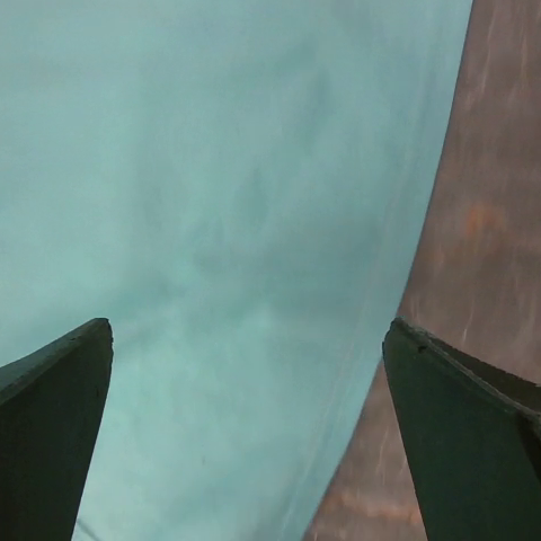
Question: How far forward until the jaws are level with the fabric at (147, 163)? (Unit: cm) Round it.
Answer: about 11 cm

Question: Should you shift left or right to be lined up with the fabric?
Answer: left

